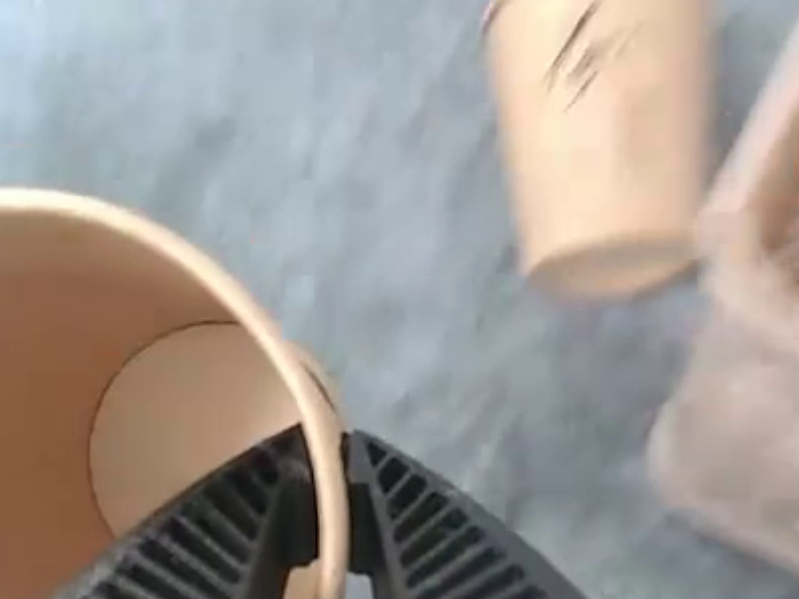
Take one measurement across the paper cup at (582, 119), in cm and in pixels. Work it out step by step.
Physical span ≈ 6.3 cm
Edges: (501, 131), (707, 103)
Span in pixels = √((707 − 501)² + (131 − 103)²) = 208 px
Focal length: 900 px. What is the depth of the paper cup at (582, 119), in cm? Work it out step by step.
Depth = focal length × physical span ÷ span in pixels = 900 × 6.3 ÷ 208 = 27.3 cm
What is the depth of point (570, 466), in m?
0.287
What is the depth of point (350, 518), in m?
0.123
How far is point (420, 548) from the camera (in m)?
0.110
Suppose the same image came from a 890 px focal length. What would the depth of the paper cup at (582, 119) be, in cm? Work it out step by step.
Depth = focal length × physical span ÷ span in pixels = 890 × 6.3 ÷ 208 = 27.0 cm
